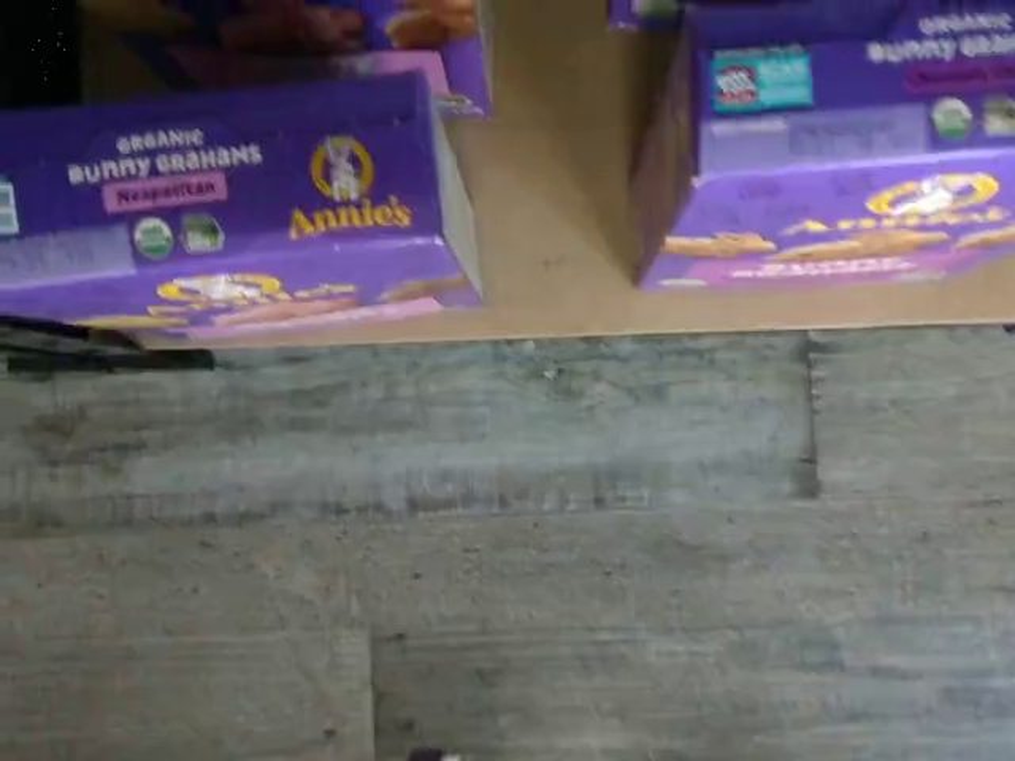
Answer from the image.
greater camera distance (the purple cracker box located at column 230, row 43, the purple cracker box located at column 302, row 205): purple cracker box located at column 230, row 43
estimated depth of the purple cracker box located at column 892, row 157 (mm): 243
